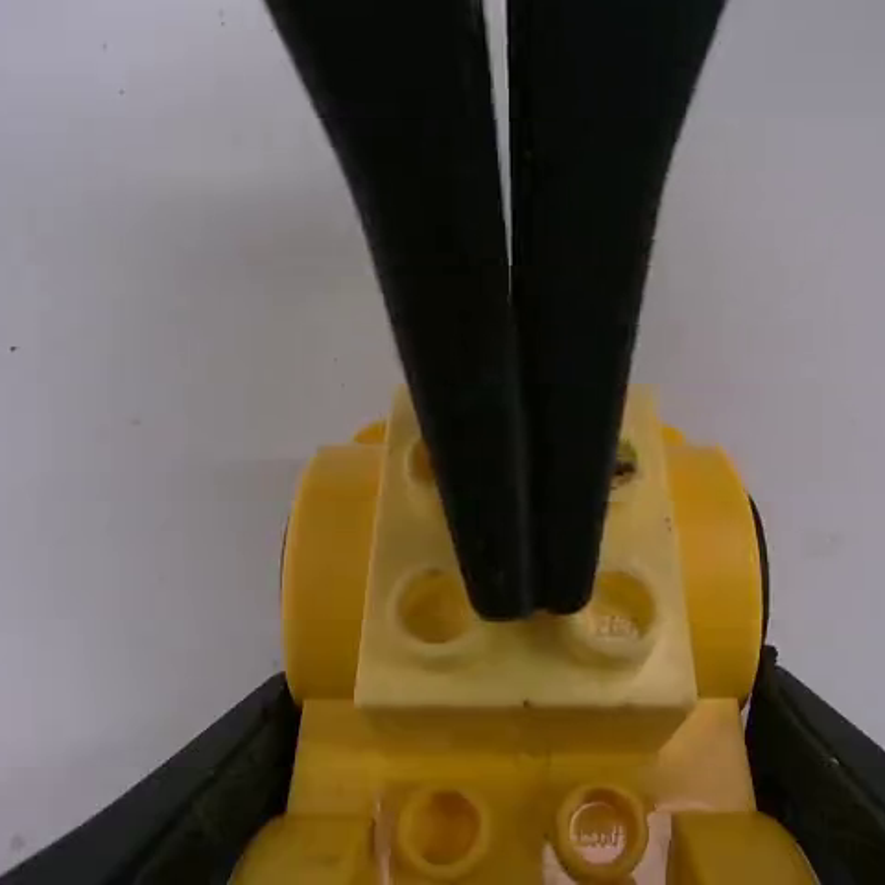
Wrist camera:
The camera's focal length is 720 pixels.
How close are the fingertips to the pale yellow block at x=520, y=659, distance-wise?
28mm
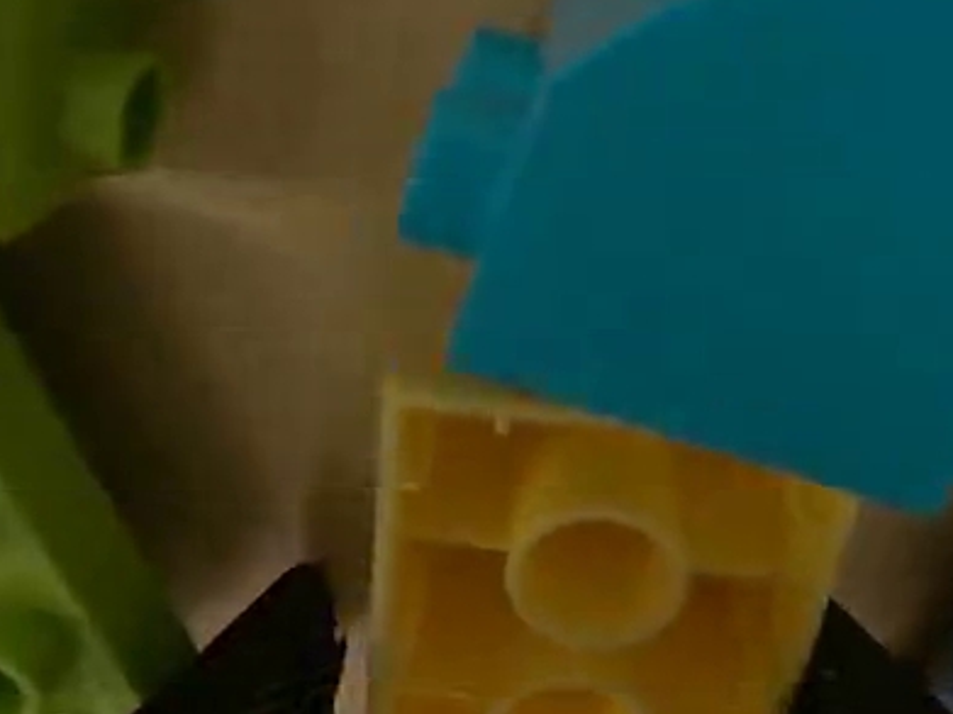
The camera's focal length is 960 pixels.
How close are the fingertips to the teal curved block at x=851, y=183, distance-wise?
64mm
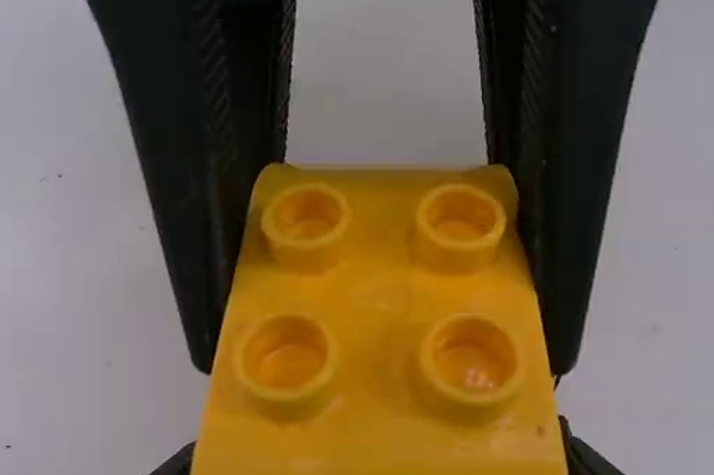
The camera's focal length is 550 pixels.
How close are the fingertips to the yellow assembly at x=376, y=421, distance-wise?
46mm
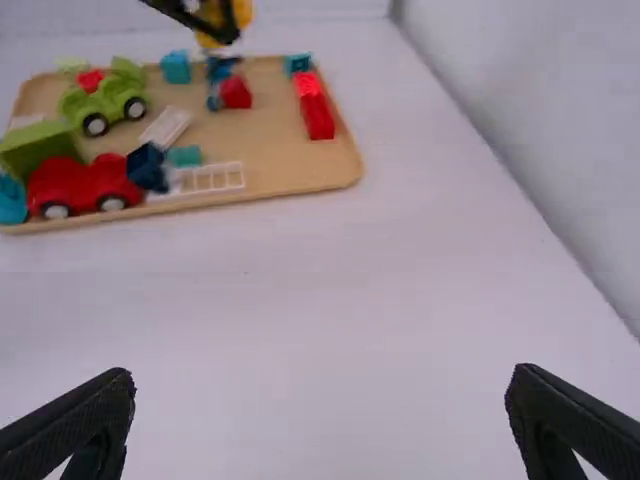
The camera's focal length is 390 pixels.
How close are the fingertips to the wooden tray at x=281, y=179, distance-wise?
354mm
